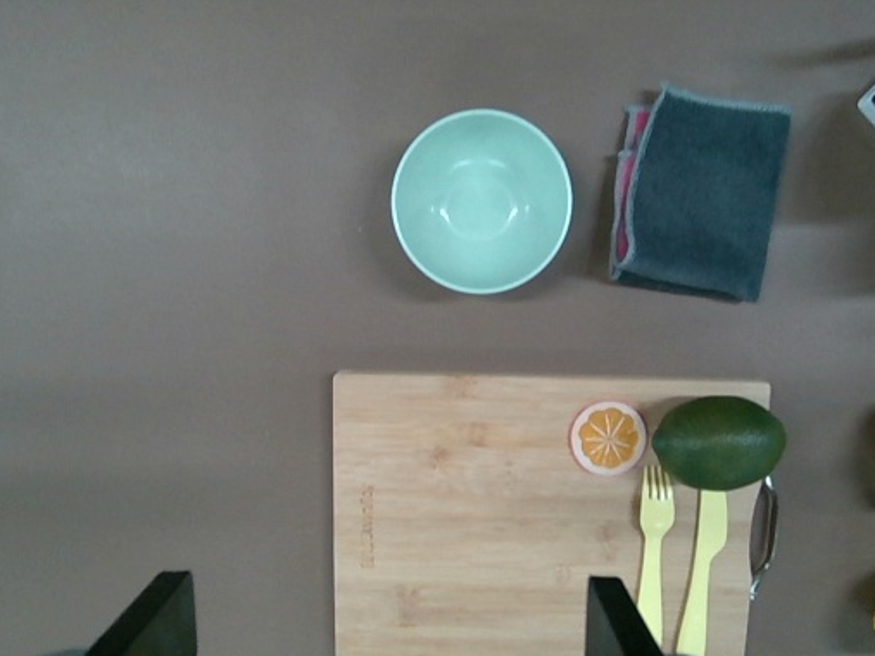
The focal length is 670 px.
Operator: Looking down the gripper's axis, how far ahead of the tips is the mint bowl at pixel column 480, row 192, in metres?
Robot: About 0.334 m
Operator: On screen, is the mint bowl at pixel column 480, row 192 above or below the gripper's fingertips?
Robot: Above
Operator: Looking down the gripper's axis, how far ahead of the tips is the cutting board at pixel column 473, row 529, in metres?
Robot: About 0.343 m
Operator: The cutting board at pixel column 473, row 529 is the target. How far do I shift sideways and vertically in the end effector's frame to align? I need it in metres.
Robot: Right 0.039 m and down 0.120 m
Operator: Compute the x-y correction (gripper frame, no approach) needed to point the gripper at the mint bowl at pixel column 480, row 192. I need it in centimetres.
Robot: Right 4.2 cm and up 13.5 cm
